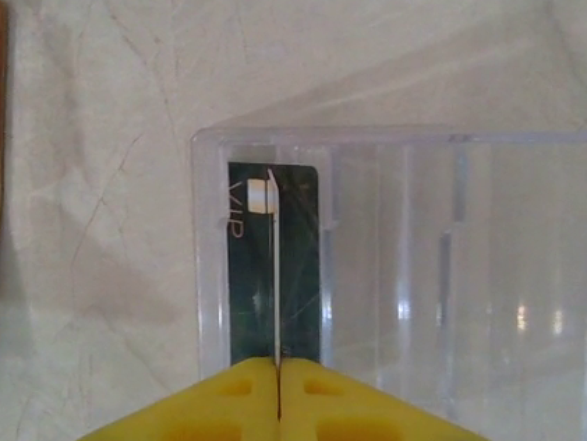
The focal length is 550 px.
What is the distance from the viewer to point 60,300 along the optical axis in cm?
21.5

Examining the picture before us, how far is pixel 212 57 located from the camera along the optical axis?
19.7 cm

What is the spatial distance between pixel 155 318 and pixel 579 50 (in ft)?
0.608

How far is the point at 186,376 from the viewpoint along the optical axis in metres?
0.219

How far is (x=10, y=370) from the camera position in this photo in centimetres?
22.1

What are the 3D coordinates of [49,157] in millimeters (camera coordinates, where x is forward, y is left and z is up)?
(205, 94, 24)

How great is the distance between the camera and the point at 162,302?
0.214 m

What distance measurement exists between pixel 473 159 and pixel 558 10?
0.196 ft

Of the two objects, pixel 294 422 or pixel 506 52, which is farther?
pixel 506 52

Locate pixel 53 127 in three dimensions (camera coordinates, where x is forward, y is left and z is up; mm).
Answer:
(203, 92, 35)

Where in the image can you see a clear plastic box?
(501, 309)

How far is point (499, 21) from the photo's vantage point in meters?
0.193

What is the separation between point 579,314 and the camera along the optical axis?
0.688 feet

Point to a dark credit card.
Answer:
[250,281]

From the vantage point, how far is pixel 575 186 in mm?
202

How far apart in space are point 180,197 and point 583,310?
15.6 centimetres

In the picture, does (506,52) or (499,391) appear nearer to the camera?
(506,52)

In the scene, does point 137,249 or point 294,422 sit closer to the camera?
point 294,422

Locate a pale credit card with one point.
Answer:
[275,267]

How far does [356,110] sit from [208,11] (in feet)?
0.214
